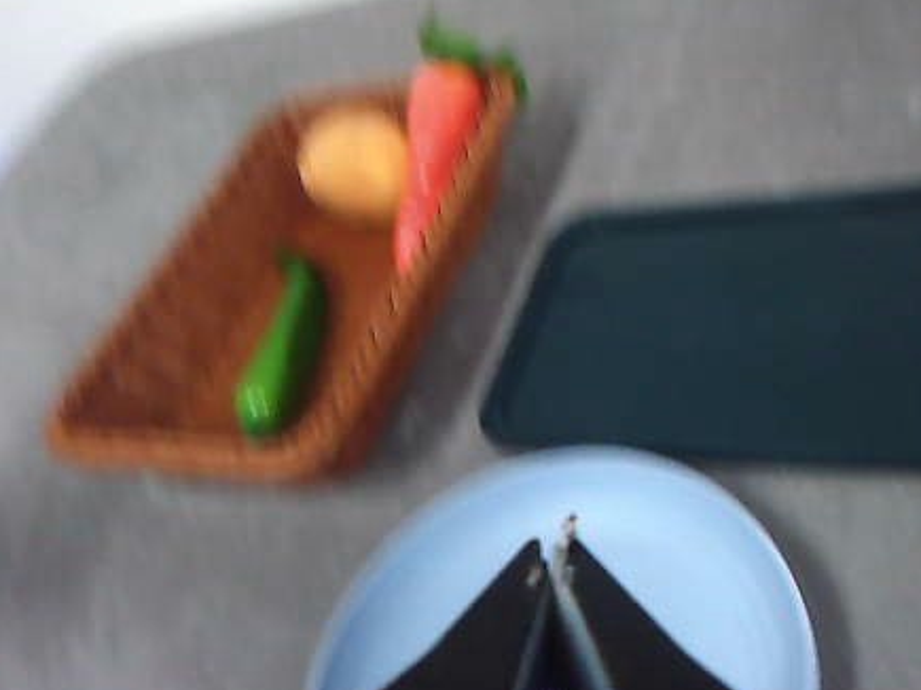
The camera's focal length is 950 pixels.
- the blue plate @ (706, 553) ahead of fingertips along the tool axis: 23 centimeters.
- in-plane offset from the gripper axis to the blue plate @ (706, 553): Right 6 centimeters / down 13 centimeters.
